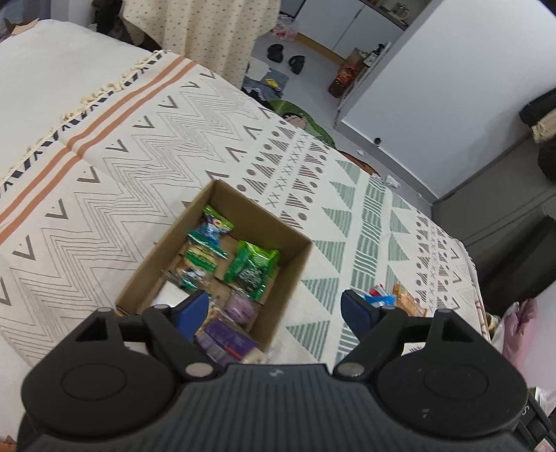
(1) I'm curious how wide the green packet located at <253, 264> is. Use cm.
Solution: About 5.4 cm
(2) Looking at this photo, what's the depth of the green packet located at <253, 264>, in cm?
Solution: About 34.5 cm
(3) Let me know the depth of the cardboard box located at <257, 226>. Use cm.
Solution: About 34.6 cm
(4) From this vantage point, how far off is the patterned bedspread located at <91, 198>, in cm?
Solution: About 32.4 cm
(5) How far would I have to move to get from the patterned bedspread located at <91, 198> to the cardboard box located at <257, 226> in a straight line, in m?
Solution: About 0.264 m
